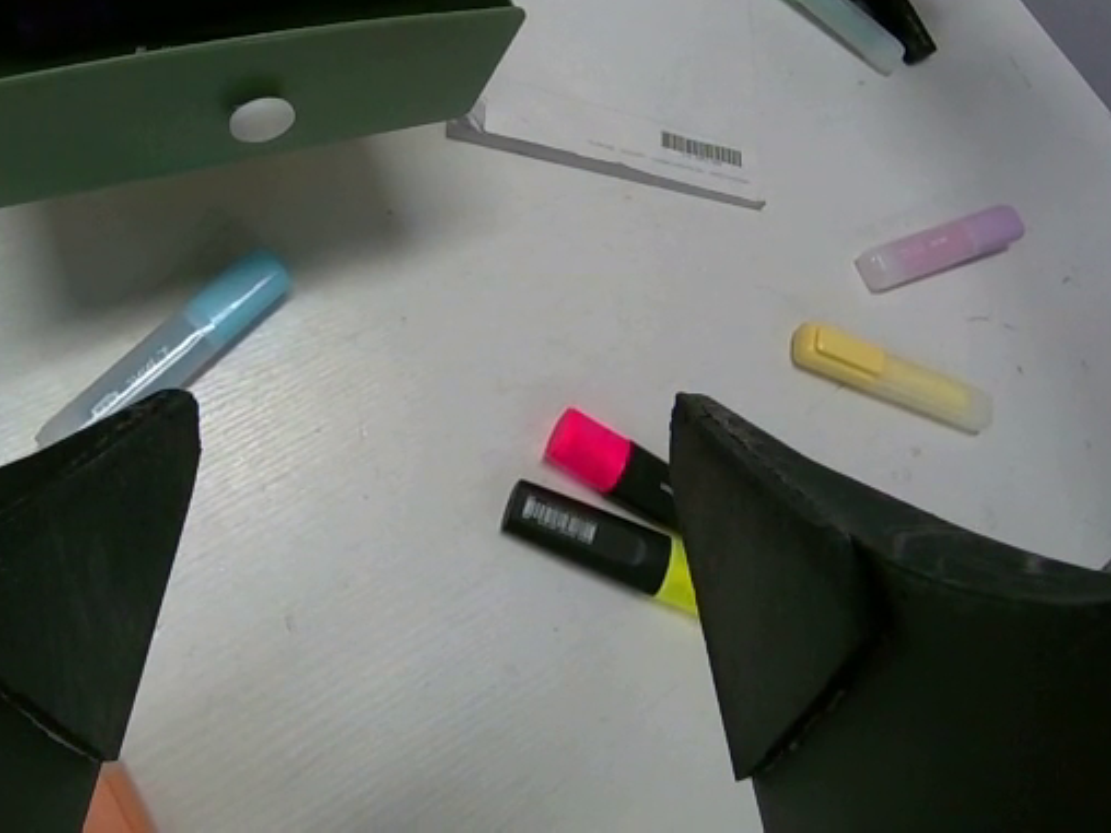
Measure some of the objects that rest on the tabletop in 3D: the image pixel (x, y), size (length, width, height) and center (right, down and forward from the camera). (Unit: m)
1. yellow highlighter: [832, 353]; [0.119, 0.022, 0.016]; [0.176, -0.019, 0.473] m

